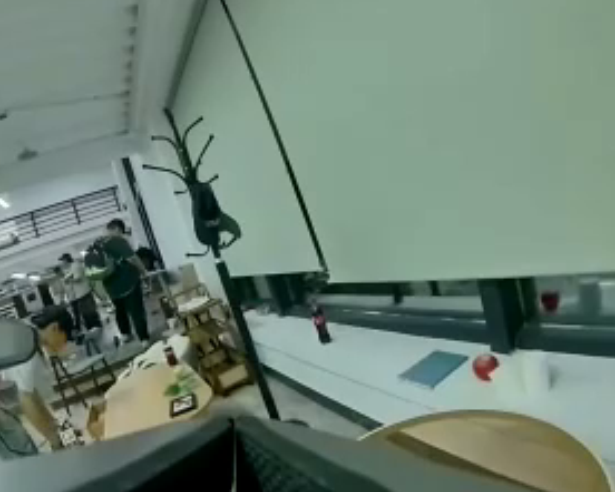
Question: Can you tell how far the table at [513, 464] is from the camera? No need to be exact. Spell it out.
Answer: sixty-eight centimetres

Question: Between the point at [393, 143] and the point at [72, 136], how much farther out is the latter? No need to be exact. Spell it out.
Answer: two hundred centimetres

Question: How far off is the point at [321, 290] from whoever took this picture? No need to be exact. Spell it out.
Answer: two hundred fifty-eight centimetres

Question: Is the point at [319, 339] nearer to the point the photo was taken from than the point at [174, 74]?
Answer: yes

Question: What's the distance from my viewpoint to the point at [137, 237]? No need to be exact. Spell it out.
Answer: four hundred forty-nine centimetres

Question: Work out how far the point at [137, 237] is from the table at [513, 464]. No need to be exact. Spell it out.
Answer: four hundred eighty-seven centimetres

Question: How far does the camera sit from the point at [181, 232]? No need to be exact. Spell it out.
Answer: three hundred thirty-seven centimetres

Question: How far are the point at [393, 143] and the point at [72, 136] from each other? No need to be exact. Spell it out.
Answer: three hundred sixty-four centimetres

